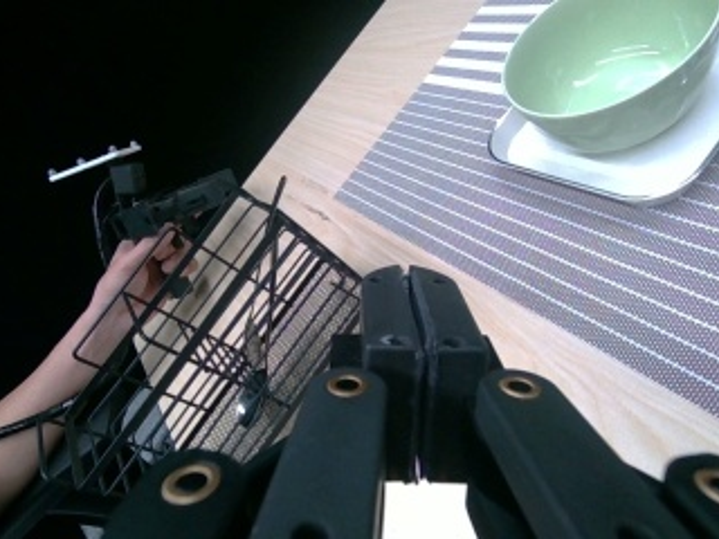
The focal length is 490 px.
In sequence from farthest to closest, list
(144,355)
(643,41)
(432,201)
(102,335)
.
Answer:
1. (144,355)
2. (102,335)
3. (432,201)
4. (643,41)

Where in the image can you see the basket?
(216, 337)

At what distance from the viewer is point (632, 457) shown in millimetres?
237

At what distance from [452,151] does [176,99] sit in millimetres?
896

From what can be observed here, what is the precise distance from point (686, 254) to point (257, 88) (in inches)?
44.02

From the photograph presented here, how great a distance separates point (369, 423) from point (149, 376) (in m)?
0.550

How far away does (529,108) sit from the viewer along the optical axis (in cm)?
32.7

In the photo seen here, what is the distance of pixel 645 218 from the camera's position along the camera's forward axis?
291 mm

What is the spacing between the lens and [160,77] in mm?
1072

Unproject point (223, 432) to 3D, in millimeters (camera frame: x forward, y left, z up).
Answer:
(414, 116, -139)

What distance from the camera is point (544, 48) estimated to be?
1.108 ft

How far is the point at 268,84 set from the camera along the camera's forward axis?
121.0cm

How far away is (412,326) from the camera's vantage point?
8.7 cm

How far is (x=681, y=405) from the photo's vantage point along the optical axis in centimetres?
23.5

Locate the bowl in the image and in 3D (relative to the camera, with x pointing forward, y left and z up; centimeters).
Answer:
[607, 61], at (33.9, -17.2, 14.4)

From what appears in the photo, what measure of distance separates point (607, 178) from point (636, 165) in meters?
0.018

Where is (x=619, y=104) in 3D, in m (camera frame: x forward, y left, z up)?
(0.261, -0.138, 0.088)

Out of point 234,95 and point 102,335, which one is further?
point 234,95

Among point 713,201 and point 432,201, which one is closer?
point 713,201
